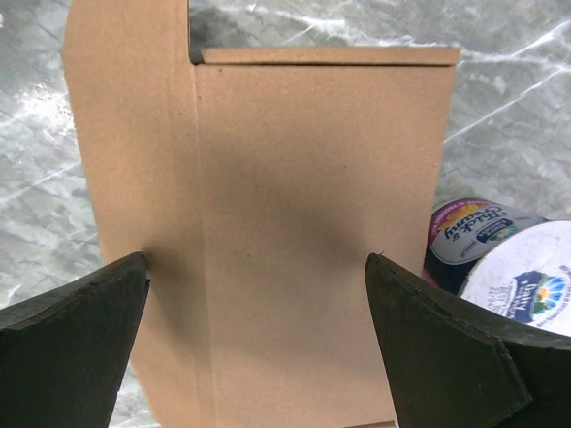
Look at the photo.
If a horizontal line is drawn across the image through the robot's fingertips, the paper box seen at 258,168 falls above it.
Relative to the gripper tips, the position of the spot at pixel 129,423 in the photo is lower.
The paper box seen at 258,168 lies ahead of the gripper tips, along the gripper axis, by 0.6 inches.
